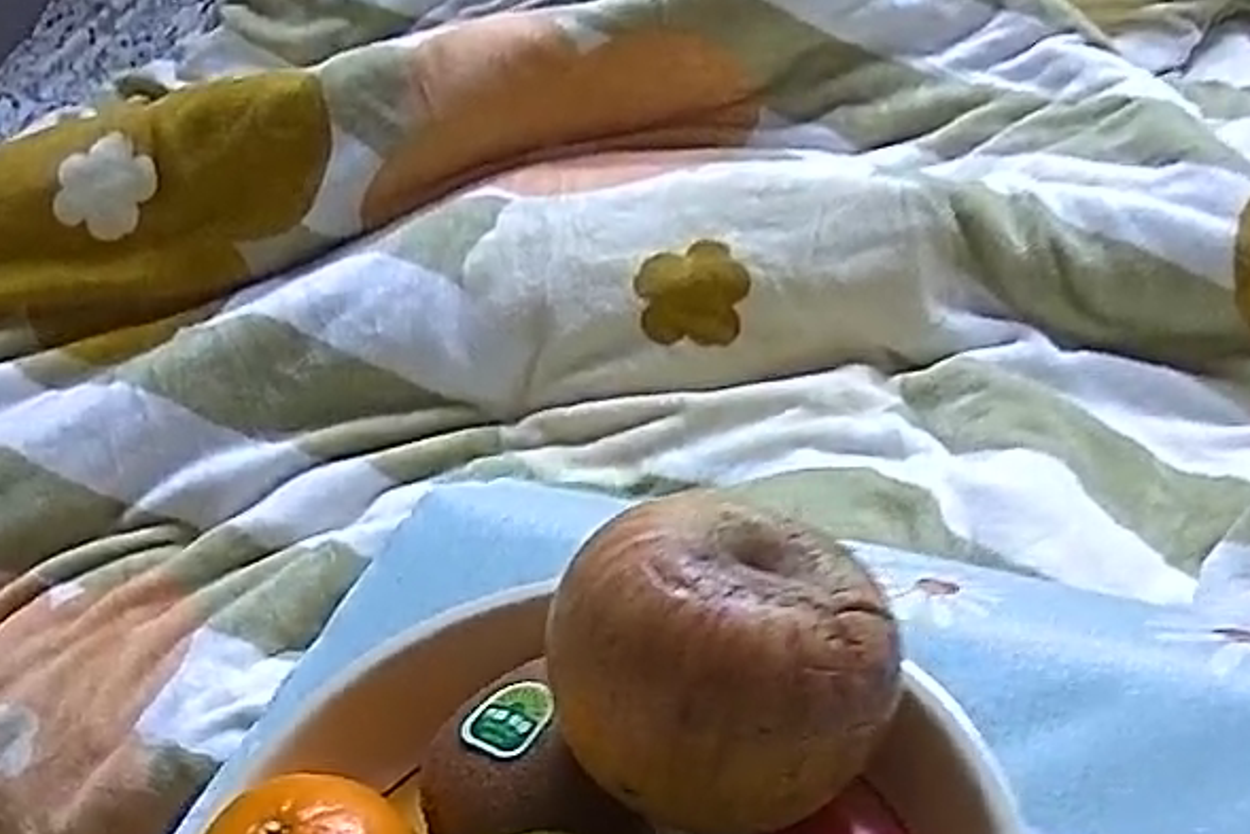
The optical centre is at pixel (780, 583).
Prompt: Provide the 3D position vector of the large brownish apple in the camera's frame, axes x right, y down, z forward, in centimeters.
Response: (-1.2, 0.7, 23.7)

